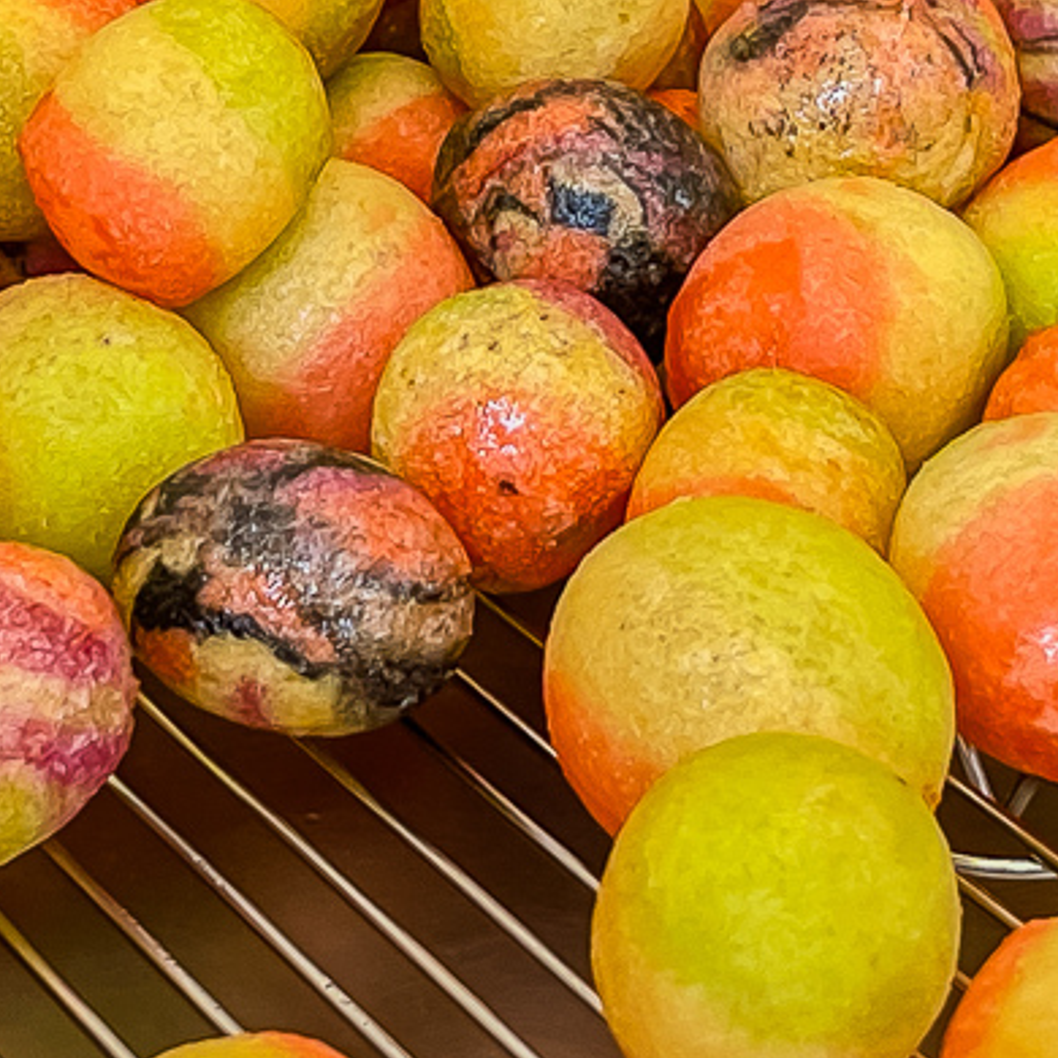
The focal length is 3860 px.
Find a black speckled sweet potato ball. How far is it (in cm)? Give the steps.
Position in the image: (294, 590)
Endpoints: (115, 552), (470, 625)
Span in the image = √((470 - 115)² + (625 - 552)²) = 362 px
Real span ≈ 3.9 cm
Distance = focal length × real span / span in the image = 3860 × 3.9 / 362 = 41.6 cm
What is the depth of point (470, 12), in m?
0.490
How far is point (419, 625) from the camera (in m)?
0.410
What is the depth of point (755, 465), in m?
0.413
